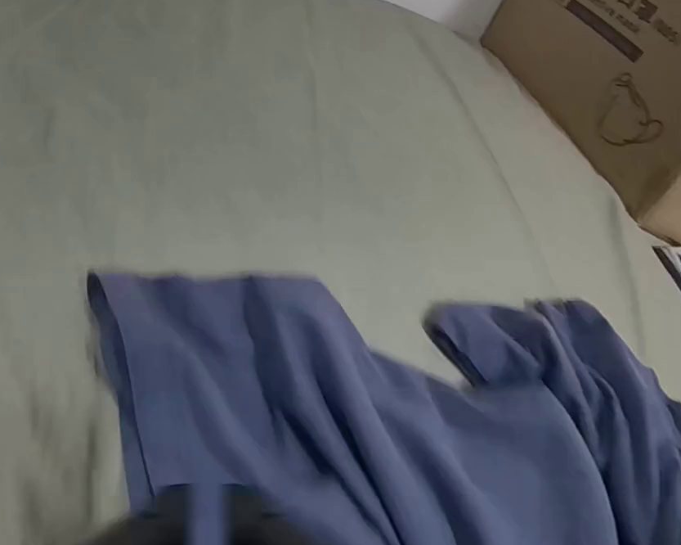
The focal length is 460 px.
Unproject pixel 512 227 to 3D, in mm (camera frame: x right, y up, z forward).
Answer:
(163, 42, 425)

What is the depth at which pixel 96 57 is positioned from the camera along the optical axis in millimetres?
320

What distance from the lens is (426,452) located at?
203 millimetres

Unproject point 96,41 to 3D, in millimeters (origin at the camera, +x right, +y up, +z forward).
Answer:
(-202, 210, 337)

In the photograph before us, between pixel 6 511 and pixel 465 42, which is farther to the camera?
pixel 465 42

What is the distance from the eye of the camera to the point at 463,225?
380 mm

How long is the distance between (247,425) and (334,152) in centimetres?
24.3

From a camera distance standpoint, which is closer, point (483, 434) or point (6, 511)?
point (6, 511)

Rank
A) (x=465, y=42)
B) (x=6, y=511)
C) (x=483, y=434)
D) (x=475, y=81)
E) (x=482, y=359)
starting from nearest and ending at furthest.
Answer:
1. (x=6, y=511)
2. (x=483, y=434)
3. (x=482, y=359)
4. (x=475, y=81)
5. (x=465, y=42)

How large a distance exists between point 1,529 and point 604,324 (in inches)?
15.60

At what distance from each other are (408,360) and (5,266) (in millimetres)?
216

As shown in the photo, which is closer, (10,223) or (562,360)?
(10,223)

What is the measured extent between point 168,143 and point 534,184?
42.1 cm

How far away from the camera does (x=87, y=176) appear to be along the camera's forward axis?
23.5cm

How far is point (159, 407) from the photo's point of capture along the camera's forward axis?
0.556ft

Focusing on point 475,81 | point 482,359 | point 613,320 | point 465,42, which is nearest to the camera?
point 482,359

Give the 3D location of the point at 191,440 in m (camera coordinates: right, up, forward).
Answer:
(-0.056, -0.066, 0.167)

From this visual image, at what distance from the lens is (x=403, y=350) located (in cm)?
26.1

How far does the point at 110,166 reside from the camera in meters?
0.247

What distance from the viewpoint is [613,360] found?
31.0 cm

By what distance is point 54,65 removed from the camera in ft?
0.955

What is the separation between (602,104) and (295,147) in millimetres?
717

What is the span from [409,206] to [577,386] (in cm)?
17.8
